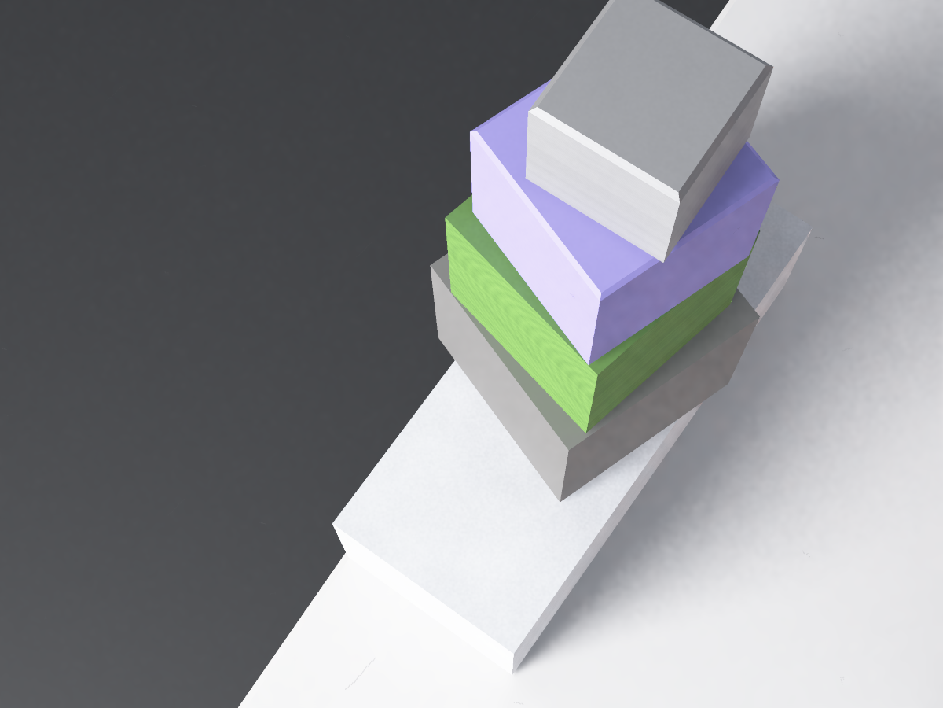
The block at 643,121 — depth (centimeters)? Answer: 24.5
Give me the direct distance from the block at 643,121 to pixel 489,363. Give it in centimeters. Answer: 12.2
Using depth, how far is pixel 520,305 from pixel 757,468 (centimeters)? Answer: 14.5
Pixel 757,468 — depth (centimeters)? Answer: 43.3
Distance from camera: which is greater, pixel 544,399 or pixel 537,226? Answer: pixel 544,399
